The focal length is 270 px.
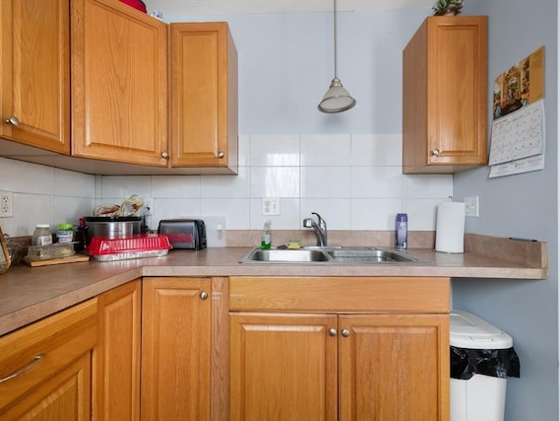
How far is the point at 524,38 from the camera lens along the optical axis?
44.9 inches

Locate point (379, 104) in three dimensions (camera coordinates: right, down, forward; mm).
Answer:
(628, -673, 1725)

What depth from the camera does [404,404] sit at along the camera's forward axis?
1085 mm

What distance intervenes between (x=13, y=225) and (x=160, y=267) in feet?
2.36

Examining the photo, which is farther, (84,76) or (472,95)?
(472,95)

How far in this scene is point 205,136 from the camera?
1.41 metres

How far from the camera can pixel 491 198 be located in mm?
1335

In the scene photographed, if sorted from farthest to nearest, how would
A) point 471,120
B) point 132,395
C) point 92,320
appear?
1. point 471,120
2. point 132,395
3. point 92,320

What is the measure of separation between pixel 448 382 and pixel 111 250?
1.50 meters

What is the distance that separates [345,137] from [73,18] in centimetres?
146

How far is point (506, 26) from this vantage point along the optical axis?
1.25 m

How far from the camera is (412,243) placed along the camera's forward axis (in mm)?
1702

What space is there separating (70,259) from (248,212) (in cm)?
93

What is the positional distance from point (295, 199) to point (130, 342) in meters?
1.13

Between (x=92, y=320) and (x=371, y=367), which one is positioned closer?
(x=92, y=320)

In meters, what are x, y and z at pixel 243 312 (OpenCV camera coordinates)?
(-0.15, 0.42, 1.12)

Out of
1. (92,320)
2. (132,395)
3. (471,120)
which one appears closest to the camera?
(92,320)

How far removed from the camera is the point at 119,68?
4.13 ft

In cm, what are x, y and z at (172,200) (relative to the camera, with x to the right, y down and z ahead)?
(-69, -6, 174)

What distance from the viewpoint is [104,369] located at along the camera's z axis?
35.7 inches

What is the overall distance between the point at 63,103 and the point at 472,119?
6.15 ft

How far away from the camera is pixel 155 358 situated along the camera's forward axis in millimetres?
1108
